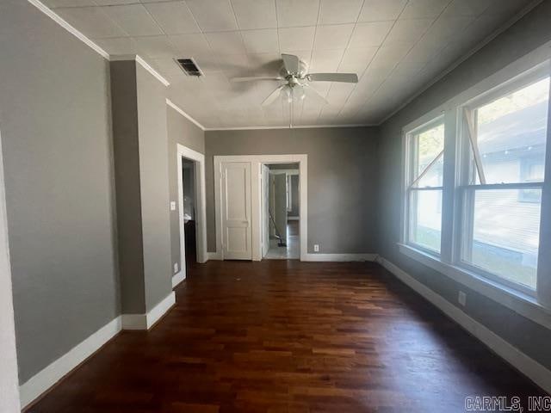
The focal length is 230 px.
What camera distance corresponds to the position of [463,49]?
6.68ft

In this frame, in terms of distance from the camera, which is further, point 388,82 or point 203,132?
point 203,132

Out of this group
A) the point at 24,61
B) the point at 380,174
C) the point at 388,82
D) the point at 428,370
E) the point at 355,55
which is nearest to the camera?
the point at 24,61

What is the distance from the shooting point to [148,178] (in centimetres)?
224

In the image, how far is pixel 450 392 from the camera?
4.87ft

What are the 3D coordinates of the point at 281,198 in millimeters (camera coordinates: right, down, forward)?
(165, -209, 5773)

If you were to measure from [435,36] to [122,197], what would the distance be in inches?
121

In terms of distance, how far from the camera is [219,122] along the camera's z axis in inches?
156

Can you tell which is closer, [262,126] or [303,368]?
[303,368]

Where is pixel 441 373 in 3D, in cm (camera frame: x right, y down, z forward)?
(120, 121, 163)

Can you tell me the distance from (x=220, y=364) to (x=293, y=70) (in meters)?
2.56

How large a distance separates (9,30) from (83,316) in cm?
198

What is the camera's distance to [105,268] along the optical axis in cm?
200

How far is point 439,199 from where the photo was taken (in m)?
2.67

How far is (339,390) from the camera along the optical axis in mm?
1511

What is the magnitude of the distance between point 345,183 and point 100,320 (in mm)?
3942

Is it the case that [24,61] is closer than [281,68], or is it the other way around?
[24,61]

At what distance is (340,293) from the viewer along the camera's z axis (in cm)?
293

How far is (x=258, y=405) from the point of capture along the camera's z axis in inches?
55.4

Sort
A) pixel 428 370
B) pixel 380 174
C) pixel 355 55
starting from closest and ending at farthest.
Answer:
pixel 428 370 → pixel 355 55 → pixel 380 174

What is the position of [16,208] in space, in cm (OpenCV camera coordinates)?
(-156, 1, 136)

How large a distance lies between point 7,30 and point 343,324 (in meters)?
3.30

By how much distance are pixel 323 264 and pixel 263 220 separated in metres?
1.45
